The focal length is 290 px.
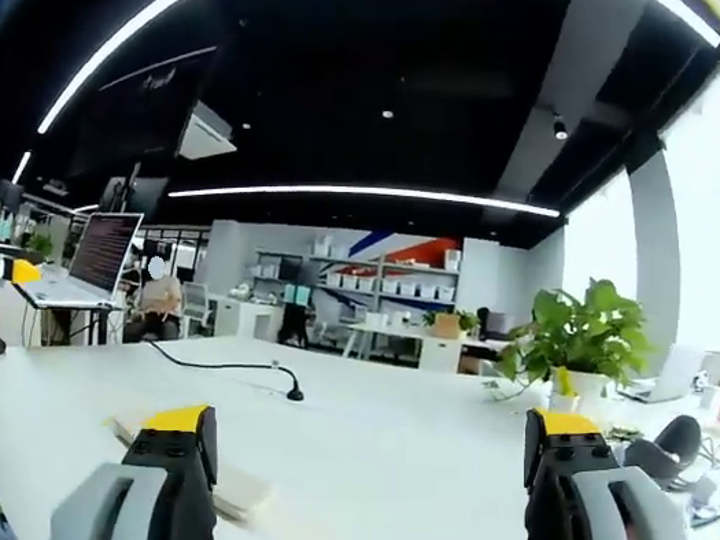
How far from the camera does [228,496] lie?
0.687ft

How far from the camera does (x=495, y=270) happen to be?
4958 mm

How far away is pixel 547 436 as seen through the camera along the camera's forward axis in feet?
0.24

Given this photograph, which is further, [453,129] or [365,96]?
[453,129]

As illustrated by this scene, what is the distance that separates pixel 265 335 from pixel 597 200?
4.82m

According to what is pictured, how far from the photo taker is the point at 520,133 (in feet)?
7.62

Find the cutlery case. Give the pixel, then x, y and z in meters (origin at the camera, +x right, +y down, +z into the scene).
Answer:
[232,491], at (-0.142, 0.236, 0.221)

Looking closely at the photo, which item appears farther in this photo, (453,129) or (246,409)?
(453,129)

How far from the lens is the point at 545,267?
4131mm

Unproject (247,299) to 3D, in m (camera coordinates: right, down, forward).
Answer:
(-1.776, 0.452, 4.312)

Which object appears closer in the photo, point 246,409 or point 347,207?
point 246,409

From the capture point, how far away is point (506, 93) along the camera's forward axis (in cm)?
199.0

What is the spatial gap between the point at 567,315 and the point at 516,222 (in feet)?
15.93

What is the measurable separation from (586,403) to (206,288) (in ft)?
13.27

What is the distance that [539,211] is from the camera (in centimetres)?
335.8

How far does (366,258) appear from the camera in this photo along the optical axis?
5602 mm

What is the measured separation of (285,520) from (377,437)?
265 millimetres

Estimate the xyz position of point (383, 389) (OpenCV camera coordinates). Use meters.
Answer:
(0.062, 0.329, 0.745)
